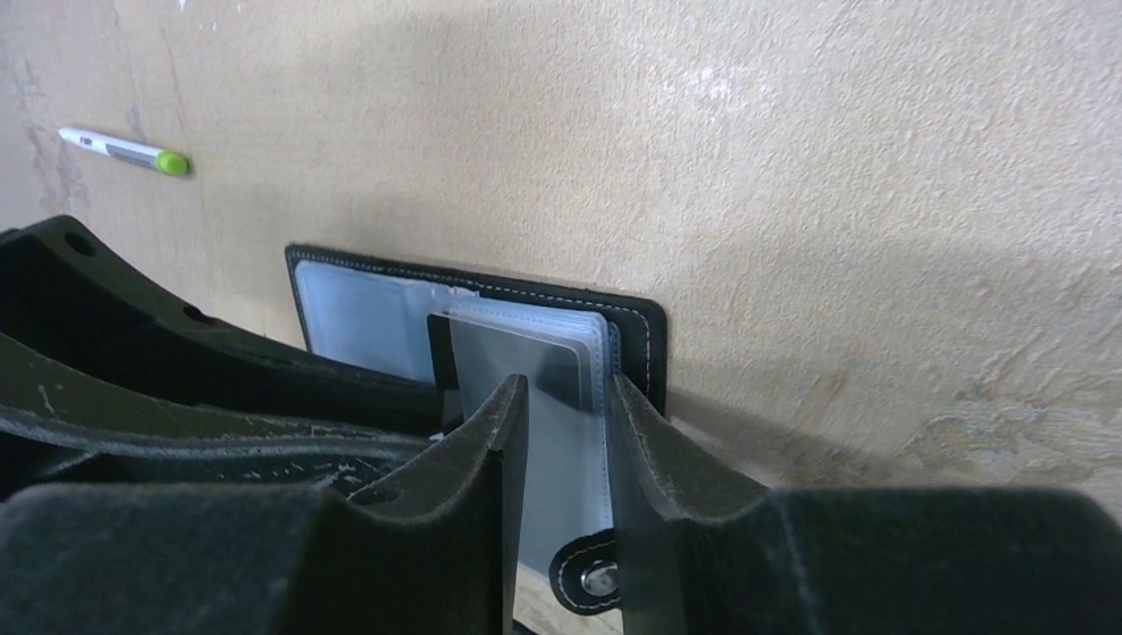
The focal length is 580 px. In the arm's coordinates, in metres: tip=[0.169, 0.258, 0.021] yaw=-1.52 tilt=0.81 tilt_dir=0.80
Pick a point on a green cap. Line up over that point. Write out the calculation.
Green cap: pixel (170, 159)
Where the gripper would land: (574, 380)
Offset right in the image: about -0.210 m
Offset up in the image: about 0.052 m
Image right, in the arm's axes = (cos(yaw), sin(yaw)) = (cos(-1.52), sin(-1.52)) = (0.051, -0.999)
Image up, in the arm's axes = (-sin(yaw), cos(yaw)) = (0.999, 0.051)
Move = offset right * image right + offset up * image up = -0.210 * (0.051, -0.999) + 0.052 * (0.999, 0.051) = (0.041, 0.212) m
Target = tip + move = (0.169, 0.258) + (0.041, 0.212) = (0.210, 0.470) m
Distance to move = sqrt(0.041^2 + 0.212^2) = 0.216 m
Lined up already (within 0.02 m)? 0.216 >= 0.02, so no
